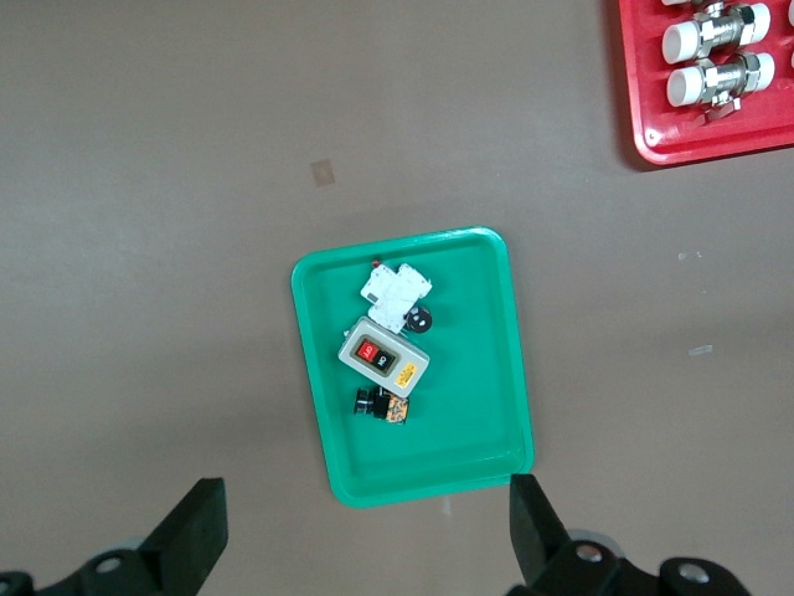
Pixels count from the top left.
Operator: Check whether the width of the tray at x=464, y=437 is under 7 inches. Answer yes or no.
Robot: No
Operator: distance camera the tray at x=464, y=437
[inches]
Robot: 25.0
